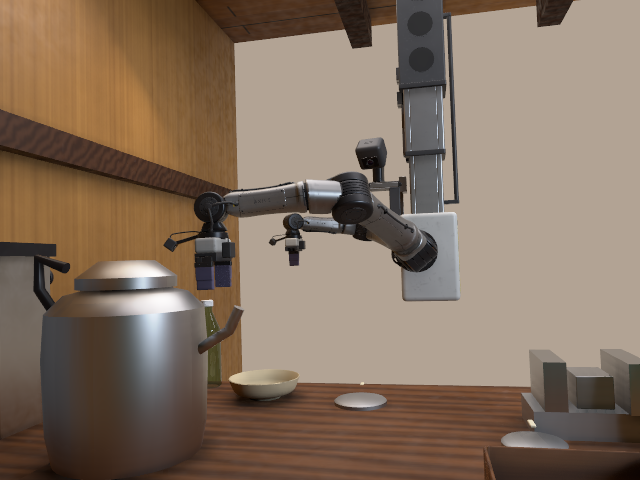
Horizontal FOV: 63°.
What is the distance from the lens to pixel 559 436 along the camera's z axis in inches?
37.42

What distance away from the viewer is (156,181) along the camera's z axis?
2.276 m

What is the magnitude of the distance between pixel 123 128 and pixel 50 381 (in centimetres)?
149.4

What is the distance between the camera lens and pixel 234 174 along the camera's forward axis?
3334 millimetres

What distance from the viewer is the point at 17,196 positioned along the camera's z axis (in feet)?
5.149

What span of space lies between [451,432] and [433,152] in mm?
961

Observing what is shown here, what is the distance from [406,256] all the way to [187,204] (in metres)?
1.553

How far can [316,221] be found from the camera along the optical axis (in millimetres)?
2233

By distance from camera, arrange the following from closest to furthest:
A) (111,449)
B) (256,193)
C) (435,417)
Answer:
1. (111,449)
2. (435,417)
3. (256,193)

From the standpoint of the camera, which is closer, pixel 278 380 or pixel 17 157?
pixel 278 380

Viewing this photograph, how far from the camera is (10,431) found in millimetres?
1109

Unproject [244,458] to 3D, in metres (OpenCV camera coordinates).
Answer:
(-0.131, 0.380, 0.908)

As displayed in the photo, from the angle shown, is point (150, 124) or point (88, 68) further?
point (150, 124)

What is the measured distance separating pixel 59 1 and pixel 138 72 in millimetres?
496

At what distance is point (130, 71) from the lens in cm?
220.0

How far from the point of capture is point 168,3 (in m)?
2.555

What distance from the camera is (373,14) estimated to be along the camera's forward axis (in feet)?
10.124

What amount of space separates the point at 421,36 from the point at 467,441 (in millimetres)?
1284

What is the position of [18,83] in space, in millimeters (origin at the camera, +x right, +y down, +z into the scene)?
(-917, -476, 1591)

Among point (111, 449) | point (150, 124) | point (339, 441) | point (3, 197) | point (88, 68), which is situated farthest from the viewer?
point (150, 124)

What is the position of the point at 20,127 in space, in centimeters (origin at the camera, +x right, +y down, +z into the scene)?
(-87.4, -32.8, 152.6)

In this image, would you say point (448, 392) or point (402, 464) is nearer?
point (402, 464)
